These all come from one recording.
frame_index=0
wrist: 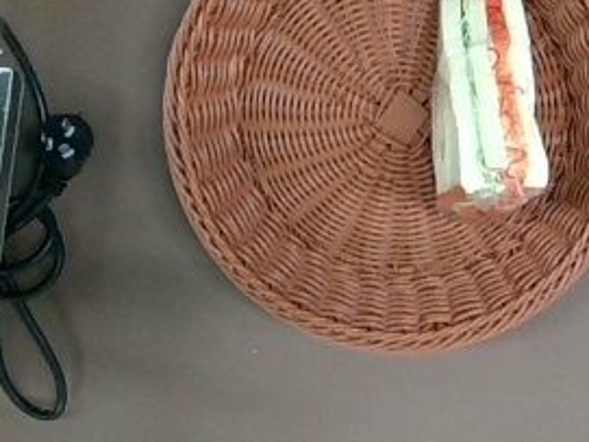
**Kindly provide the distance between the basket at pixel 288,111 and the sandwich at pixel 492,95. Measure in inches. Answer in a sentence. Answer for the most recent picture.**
The actual distance between the basket at pixel 288,111 and the sandwich at pixel 492,95 is close to 6.1 inches.

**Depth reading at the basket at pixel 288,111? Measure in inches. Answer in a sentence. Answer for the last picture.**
The depth of the basket at pixel 288,111 is 22.2 inches.

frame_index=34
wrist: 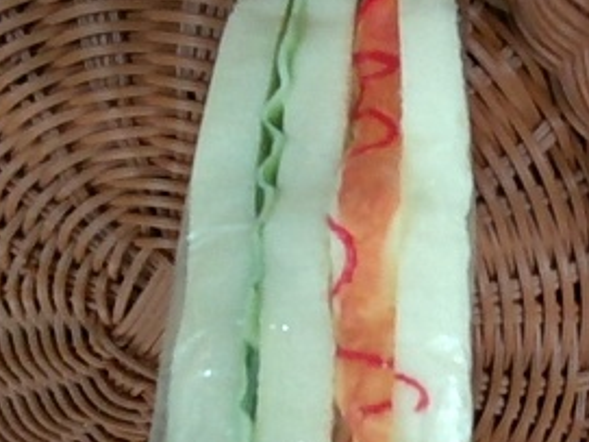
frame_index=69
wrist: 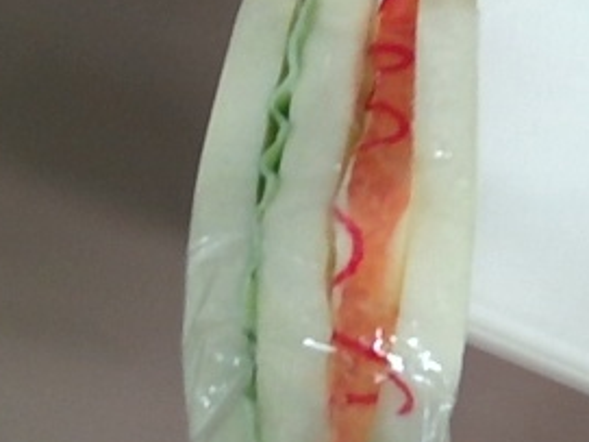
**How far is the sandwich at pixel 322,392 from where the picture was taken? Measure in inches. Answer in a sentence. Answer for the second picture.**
The camera is separated from the sandwich at pixel 322,392 by 5.3 inches.

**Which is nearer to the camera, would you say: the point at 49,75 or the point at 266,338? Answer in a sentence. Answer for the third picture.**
For the point at 49,75 versus the point at 266,338, closer to the camera is the point at 266,338.

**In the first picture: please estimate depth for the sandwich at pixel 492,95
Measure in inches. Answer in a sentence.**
The camera is separated from the sandwich at pixel 492,95 by 18.1 inches.

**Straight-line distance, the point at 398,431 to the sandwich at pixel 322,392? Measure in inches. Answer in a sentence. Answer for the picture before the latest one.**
Between the point at 398,431 and the sandwich at pixel 322,392, the distance is 0.5 inches.

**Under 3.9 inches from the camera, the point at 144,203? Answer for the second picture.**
No

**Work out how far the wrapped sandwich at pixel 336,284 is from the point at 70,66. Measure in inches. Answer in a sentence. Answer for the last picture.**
In the real scene, the wrapped sandwich at pixel 336,284 and the point at 70,66 are separated by 12.7 inches, point to point.

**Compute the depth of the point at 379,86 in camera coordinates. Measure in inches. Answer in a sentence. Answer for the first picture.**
From where the picture was taken, the point at 379,86 is about 21.5 inches away.

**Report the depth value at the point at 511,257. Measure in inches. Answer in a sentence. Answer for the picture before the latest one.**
As far as I can tell, the point at 511,257 is 7.8 inches from the camera.

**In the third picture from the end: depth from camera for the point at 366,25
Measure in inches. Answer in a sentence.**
The range from the camera to the point at 366,25 is 21.2 inches.

